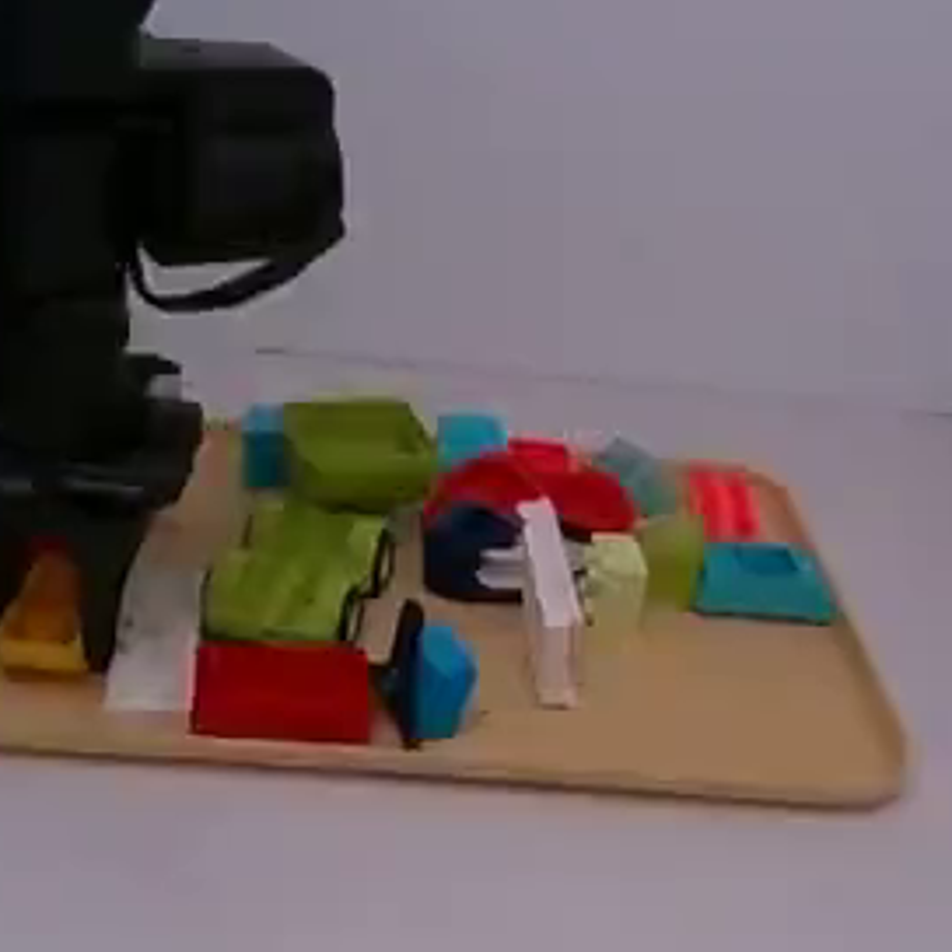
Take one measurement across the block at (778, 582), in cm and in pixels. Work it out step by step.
Physical size ≈ 5.8 cm
Endpoints: (700, 575), (829, 587)
Apparent size = sqrt((829 - 700)^2 + (587 - 575)^2) = 130 px
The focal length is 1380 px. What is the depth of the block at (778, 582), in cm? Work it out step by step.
Depth = focal length * physical size / apparent size = 1380 * 5.8 / 130 = 61.6 cm
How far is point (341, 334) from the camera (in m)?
0.824
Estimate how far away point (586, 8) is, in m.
0.727
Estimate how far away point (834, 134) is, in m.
0.765
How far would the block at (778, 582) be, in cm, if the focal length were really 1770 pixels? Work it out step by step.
Depth = focal length * physical size / apparent size = 1770 * 5.8 / 130 = 79.0 cm
